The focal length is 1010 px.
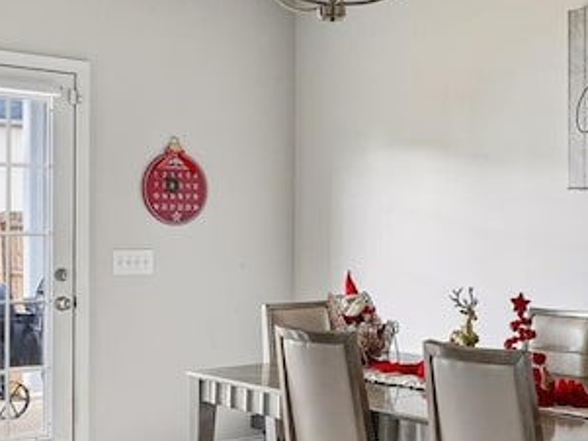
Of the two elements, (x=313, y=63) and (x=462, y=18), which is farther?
(x=313, y=63)

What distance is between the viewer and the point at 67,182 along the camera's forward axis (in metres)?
4.92

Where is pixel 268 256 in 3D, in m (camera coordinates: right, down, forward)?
(-0.14, 0.20, 5.62)

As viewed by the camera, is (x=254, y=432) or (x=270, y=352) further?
(x=254, y=432)

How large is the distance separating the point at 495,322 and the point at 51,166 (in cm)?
217

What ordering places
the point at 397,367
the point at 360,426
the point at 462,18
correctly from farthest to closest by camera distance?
the point at 462,18, the point at 397,367, the point at 360,426

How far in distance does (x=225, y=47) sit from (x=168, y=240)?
1.07 meters

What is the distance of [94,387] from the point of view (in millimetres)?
5044

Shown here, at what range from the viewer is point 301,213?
5.67 metres

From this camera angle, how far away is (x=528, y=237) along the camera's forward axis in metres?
4.34

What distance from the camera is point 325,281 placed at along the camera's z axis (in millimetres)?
5509

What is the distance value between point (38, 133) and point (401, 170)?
172 cm

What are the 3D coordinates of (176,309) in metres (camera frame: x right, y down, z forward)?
(-0.59, 0.46, 5.30)

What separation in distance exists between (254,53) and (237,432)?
2.04 meters

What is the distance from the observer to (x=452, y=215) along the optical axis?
4735 mm

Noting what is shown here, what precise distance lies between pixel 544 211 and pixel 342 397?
1.79 meters

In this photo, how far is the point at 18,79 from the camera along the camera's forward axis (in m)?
4.78

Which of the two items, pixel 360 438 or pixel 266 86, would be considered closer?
pixel 360 438

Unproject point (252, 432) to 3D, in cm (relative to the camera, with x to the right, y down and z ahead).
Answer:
(-22, 115, 556)

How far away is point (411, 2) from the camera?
4967mm

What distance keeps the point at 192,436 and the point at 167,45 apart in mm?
2336

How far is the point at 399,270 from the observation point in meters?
5.04

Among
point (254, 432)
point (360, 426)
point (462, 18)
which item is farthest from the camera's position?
point (254, 432)
